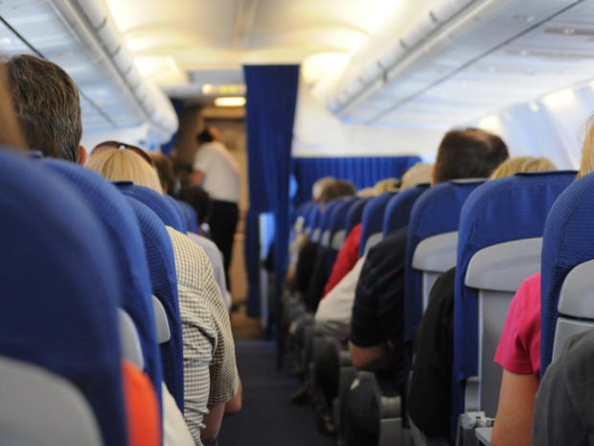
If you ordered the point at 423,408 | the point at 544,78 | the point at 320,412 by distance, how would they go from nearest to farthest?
the point at 423,408, the point at 320,412, the point at 544,78

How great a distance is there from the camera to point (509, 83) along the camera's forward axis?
247 inches

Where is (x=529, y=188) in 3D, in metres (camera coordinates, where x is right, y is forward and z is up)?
(0.71, 2.06, 0.10)

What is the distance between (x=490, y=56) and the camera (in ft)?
16.7

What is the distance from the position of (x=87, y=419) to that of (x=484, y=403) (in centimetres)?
181

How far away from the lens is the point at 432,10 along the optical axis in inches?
181

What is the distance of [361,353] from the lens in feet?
10.5

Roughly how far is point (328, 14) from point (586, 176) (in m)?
6.24

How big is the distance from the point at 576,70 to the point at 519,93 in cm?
127

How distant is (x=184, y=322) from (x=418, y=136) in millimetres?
9440

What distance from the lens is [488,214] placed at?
207 cm

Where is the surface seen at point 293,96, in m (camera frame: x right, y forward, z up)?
(-0.04, 8.71, 1.62)

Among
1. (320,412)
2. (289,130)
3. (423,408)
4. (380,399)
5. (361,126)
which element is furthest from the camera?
(361,126)

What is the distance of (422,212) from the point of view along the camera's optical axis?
261 centimetres

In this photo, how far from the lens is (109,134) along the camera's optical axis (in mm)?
7877

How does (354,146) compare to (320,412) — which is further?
(354,146)

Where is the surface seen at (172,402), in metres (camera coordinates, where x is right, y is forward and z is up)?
(-0.21, 1.17, -0.31)

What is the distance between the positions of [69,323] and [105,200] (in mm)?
268

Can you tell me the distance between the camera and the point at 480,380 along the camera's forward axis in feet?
7.14

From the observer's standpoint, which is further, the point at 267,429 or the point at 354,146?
the point at 354,146

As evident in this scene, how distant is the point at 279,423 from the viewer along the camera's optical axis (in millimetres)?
5013

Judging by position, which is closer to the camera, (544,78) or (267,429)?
(267,429)

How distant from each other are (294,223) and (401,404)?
691 cm
